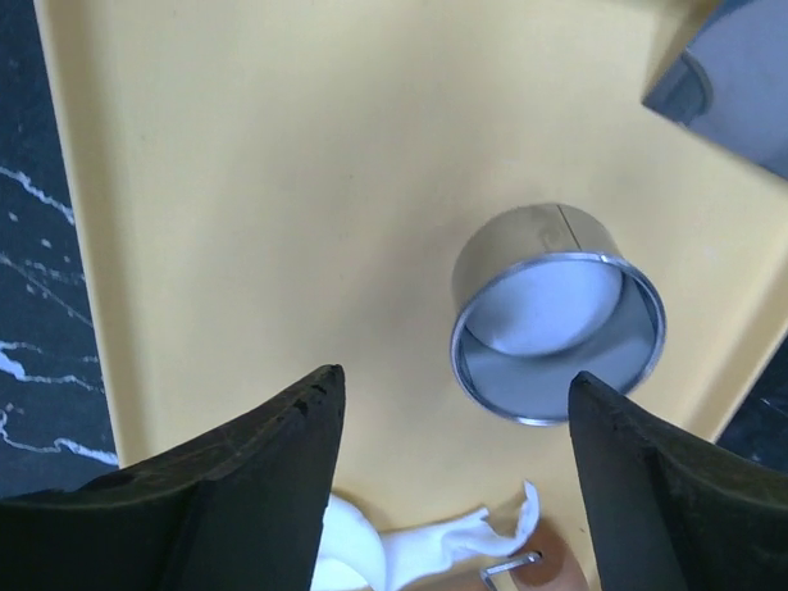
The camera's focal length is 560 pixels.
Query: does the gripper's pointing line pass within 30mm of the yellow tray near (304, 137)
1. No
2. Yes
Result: 1
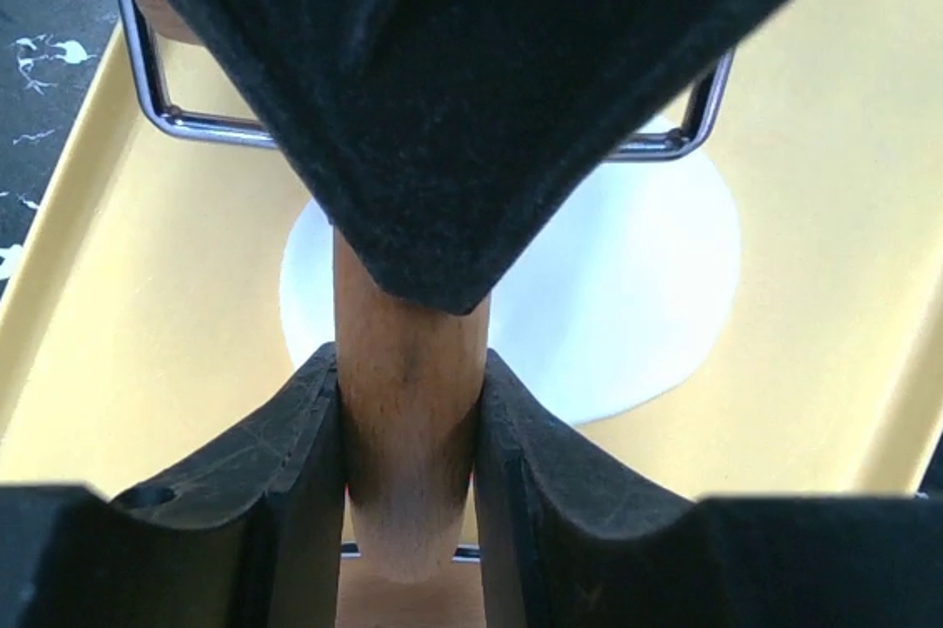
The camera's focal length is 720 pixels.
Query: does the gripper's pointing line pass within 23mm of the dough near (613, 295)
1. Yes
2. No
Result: 2
